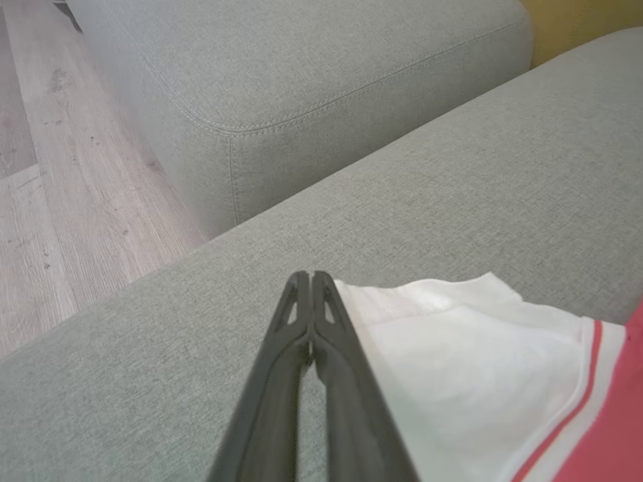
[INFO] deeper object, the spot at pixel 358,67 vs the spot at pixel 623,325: spot at pixel 358,67
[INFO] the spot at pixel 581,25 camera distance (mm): 512
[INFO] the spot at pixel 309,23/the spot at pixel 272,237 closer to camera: spot at pixel 272,237
